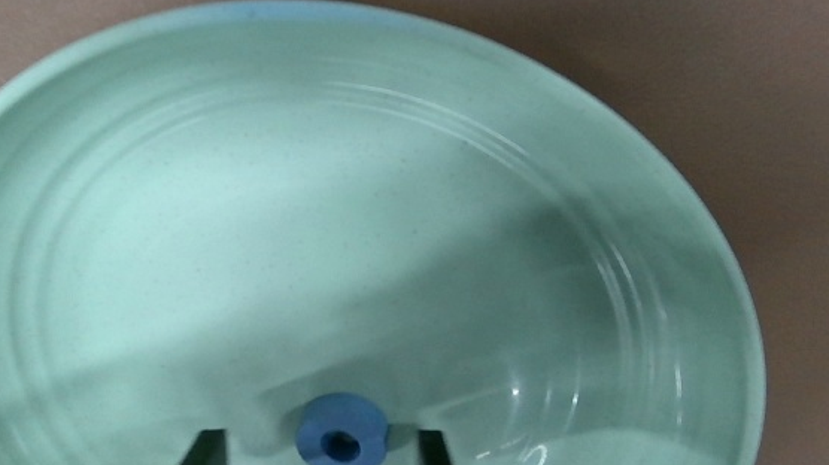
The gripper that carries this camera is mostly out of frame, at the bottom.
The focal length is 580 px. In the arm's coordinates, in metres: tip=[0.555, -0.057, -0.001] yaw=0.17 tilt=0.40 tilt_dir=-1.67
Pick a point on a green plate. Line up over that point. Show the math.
Green plate: at (100, 249)
Going straight down, the gripper lands at: (320, 458)
Gap right in the image ≈ -0.051 m
Gap up in the image ≈ 0.065 m
Image right, in the arm's axes = (cos(yaw), sin(yaw)) = (cos(0.17), sin(0.17)) = (0.986, 0.169)
Image up, in the arm's axes = (-sin(yaw), cos(yaw)) = (-0.169, 0.986)
Move = gap right · image right + gap up · image up = -0.051 · (0.986, 0.169) + 0.065 · (-0.169, 0.986) = (-0.061, 0.055) m
Goal = tip + move = (0.555, -0.057) + (-0.061, 0.055) = (0.494, -0.002) m
Distance to move = √((-0.061)² + 0.055²) = 0.082 m
Lined up before moving (within 0.02 m)? 0.082 ≥ 0.02, so no
